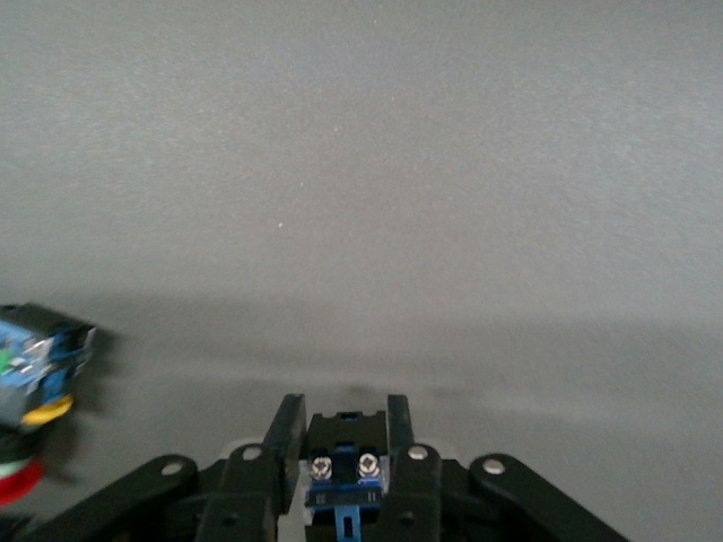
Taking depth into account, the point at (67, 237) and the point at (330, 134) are 5 in apart.
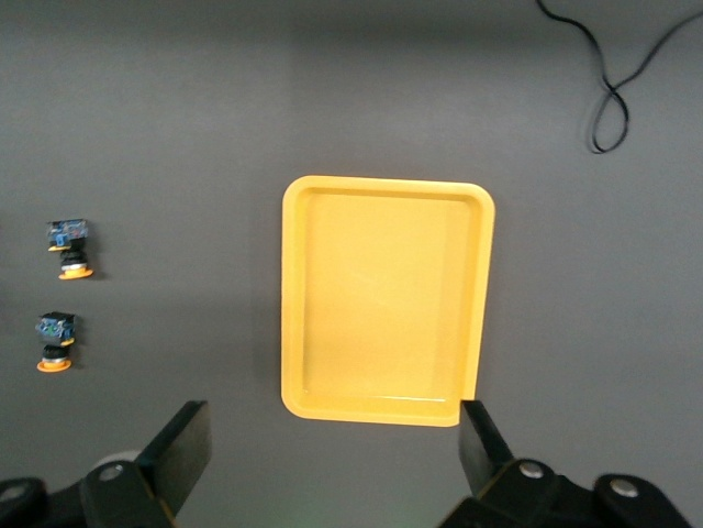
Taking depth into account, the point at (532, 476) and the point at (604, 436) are 25 in apart.
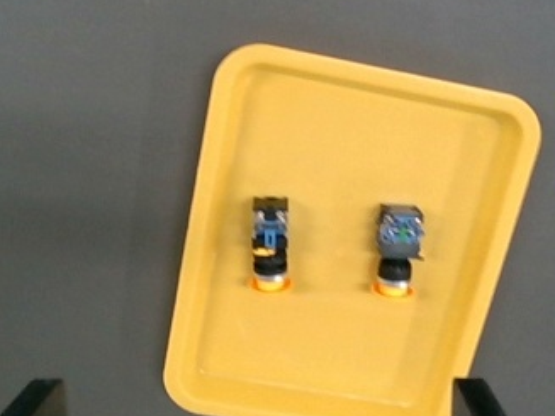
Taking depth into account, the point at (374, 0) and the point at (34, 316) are 16 in apart.
